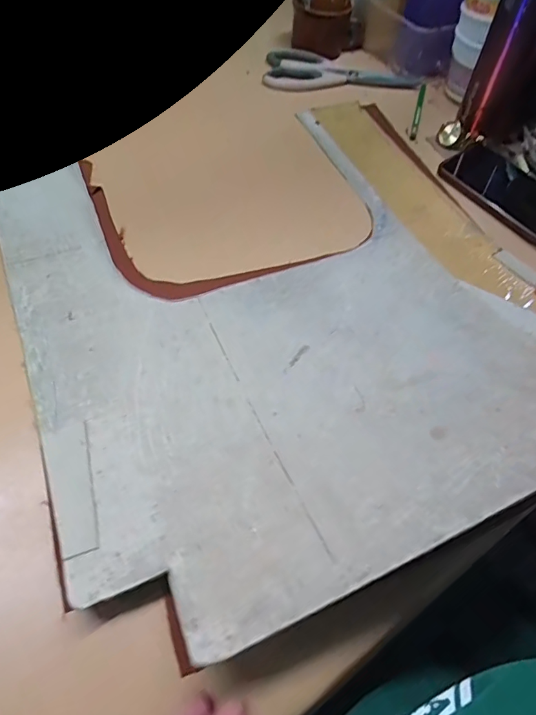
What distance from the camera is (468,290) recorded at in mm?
439

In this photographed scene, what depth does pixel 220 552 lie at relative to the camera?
0.961 feet

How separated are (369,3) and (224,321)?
20.51 inches

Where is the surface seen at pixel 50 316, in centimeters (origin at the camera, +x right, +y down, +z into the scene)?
(-18.8, -3.5, 40.3)

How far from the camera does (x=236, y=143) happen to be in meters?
0.578

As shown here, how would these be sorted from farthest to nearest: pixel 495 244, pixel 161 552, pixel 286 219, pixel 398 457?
1. pixel 286 219
2. pixel 495 244
3. pixel 398 457
4. pixel 161 552

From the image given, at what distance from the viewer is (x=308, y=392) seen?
369 millimetres

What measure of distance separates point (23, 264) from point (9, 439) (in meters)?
0.172

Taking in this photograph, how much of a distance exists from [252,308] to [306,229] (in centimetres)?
16.0

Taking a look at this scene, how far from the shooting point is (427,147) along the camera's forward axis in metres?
0.579

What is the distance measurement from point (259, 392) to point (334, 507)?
10.8 cm

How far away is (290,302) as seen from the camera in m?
0.428

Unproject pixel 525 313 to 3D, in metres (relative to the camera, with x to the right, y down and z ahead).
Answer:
(0.226, -0.039, 0.412)

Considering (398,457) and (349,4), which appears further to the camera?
(349,4)

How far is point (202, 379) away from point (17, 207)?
0.269 m

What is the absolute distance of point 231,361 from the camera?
39.1 cm

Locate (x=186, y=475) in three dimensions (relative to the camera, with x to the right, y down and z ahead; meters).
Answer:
(-0.057, 0.082, 0.327)

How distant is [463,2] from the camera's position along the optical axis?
570 mm

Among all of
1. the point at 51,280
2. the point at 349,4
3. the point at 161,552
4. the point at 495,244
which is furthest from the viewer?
the point at 349,4

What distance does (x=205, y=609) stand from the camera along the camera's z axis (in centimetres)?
27.2

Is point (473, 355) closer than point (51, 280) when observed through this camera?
Yes

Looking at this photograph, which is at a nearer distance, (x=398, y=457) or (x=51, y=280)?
(x=398, y=457)

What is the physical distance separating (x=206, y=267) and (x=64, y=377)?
0.783 feet
